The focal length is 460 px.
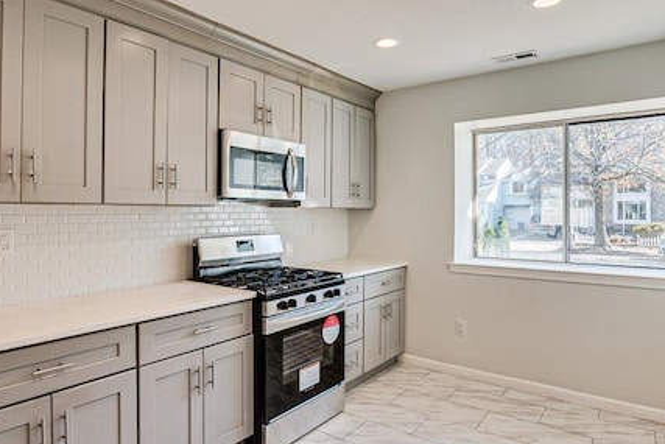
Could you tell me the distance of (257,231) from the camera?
3569 millimetres

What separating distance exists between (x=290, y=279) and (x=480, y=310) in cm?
176

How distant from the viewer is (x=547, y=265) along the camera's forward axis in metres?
3.73

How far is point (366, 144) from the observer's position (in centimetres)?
428

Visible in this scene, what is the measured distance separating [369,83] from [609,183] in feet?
6.66

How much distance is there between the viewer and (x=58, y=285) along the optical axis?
7.84 feet

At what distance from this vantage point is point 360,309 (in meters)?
3.66

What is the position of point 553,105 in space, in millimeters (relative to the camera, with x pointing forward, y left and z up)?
(3487, -1642, 873)

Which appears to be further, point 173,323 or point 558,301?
point 558,301

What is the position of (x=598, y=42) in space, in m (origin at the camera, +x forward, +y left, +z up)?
(3.09, -1.75, 1.19)

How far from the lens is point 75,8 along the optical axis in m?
2.12

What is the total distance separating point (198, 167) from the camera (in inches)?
107

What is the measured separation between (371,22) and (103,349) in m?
2.21

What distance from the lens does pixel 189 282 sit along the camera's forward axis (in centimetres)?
295

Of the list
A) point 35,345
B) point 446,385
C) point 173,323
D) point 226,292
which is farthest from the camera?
point 446,385

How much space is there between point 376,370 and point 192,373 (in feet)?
6.76

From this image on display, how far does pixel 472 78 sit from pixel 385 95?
826 millimetres

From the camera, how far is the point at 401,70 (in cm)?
367

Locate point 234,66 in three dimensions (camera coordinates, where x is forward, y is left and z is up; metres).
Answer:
(2.93, 0.63, 1.00)

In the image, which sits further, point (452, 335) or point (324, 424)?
point (452, 335)

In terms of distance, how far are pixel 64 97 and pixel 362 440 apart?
2508mm

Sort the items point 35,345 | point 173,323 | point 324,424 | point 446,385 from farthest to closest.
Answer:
point 446,385 > point 324,424 > point 173,323 > point 35,345
